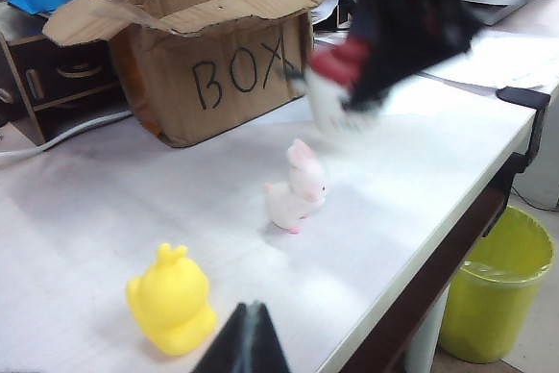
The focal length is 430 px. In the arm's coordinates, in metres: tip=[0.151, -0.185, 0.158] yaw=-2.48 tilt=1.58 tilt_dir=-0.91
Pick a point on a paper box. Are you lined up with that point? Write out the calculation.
Paper box: pixel (204, 14)
Spot straight below the gripper: below the image
Error right in the image ~ -0.066 m
Error up in the image ~ 0.290 m
Image right, in the arm's axes = (cos(yaw), sin(yaw)) = (cos(-2.48), sin(-2.48)) = (-0.789, -0.614)
Image up, in the arm's axes = (-sin(yaw), cos(yaw)) = (0.614, -0.789)
Move = error right * image right + error up * image up = -0.066 * (-0.789, -0.614) + 0.290 * (0.614, -0.789) = (0.230, -0.188) m
New position = tip + move = (0.151, -0.185) + (0.230, -0.188) = (0.381, -0.373) m
Length of the move = sqrt(0.230**2 + (-0.188)**2) = 0.297 m
Lined up (within 0.02 m)? 0.297 >= 0.02, so no
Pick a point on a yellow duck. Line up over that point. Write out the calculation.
Yellow duck: pixel (174, 314)
Spot straight below the gripper: below the image
Error right in the image ~ -0.062 m
Error up in the image ~ 0.094 m
Image right, in the arm's axes = (cos(yaw), sin(yaw)) = (cos(-2.48), sin(-2.48)) = (-0.789, -0.614)
Image up, in the arm's axes = (-sin(yaw), cos(yaw)) = (0.614, -0.789)
Move = error right * image right + error up * image up = -0.062 * (-0.789, -0.614) + 0.094 * (0.614, -0.789) = (0.107, -0.036) m
New position = tip + move = (0.151, -0.185) + (0.107, -0.036) = (0.258, -0.221) m
Length of the move = sqrt(0.107**2 + (-0.036)**2) = 0.113 m
Already lined up (within 0.02 m)? 0.113 >= 0.02, so no
